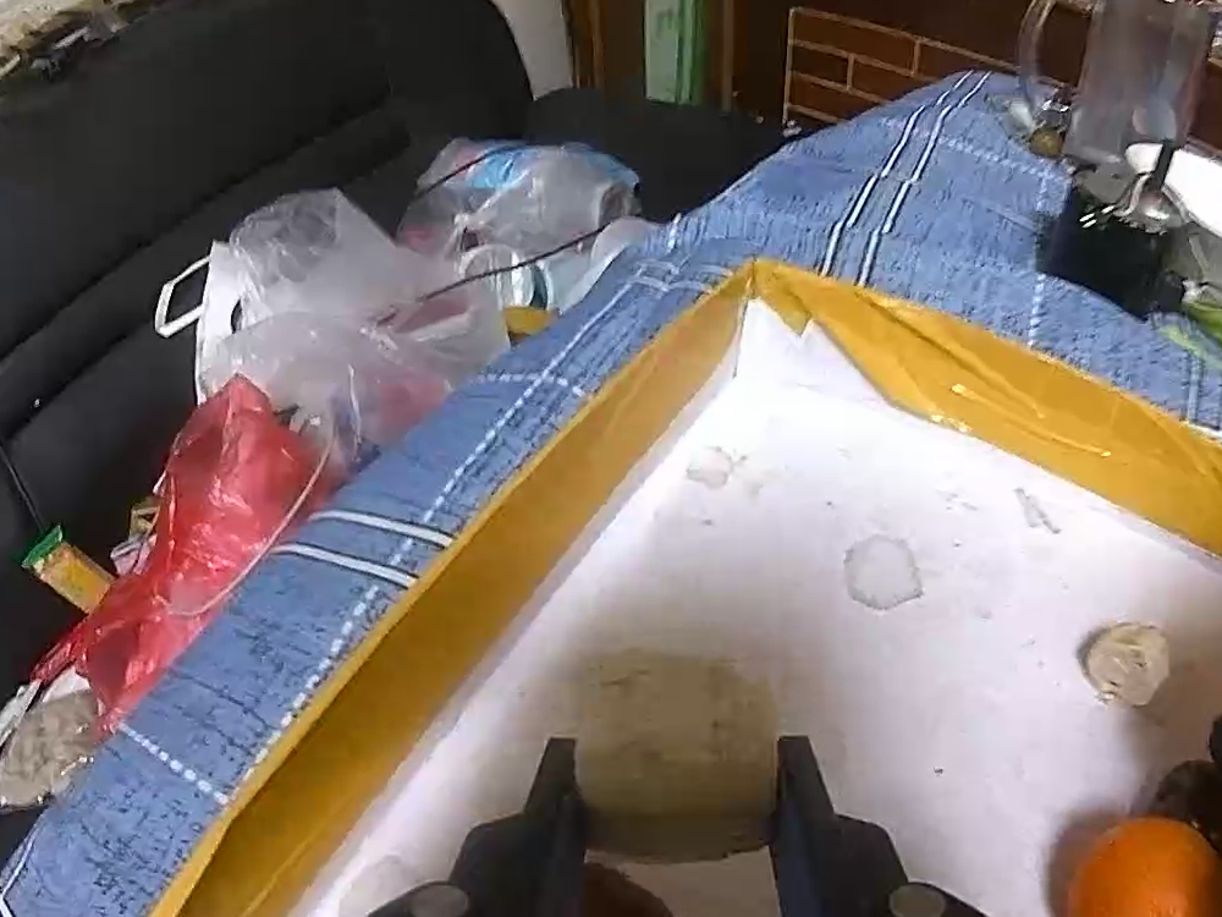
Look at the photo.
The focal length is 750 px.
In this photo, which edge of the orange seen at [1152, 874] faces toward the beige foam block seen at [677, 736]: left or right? left
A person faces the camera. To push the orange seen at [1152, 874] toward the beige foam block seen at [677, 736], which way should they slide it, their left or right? right
